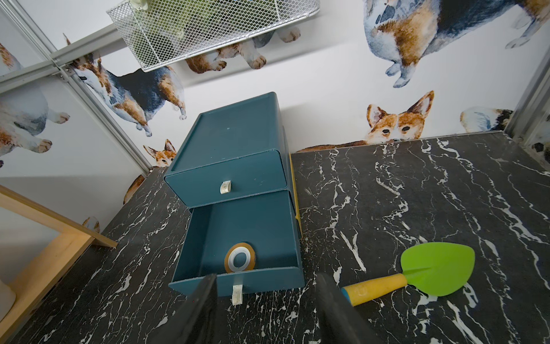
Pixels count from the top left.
Operator: how far away is the surface at [494, 198] from the camera in this shot
Tell me briefly.
Robot: The estimated depth of the surface at [494, 198] from the camera is 0.356 metres.
Operator: how far away is the surface at [72, 47] from the camera in this shot
Tell me briefly.
Robot: The estimated depth of the surface at [72, 47] from the camera is 0.538 metres.
Operator: how far away is the surface at [173, 331] from the camera in this shot
Tell me briefly.
Robot: The estimated depth of the surface at [173, 331] from the camera is 0.061 metres.
Operator: how far away is the surface at [263, 125] from the camera in this shot
Tell me briefly.
Robot: The estimated depth of the surface at [263, 125] from the camera is 0.327 metres.
Operator: how far away is the surface at [166, 270] from the camera in this shot
Tell me briefly.
Robot: The estimated depth of the surface at [166, 270] from the camera is 0.455 metres.
Operator: how far away is the surface at [376, 82] from the camera in this shot
Tell me briefly.
Robot: The estimated depth of the surface at [376, 82] from the camera is 0.478 metres.
